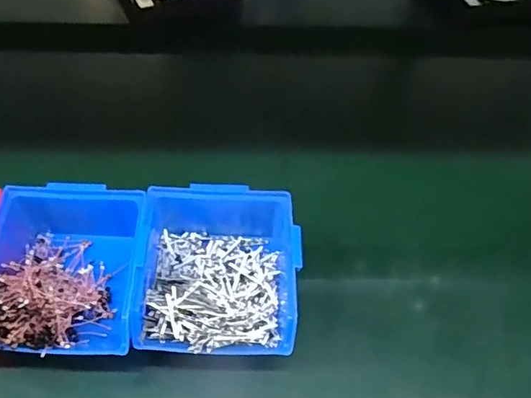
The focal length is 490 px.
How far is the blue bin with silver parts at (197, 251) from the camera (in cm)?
41.2
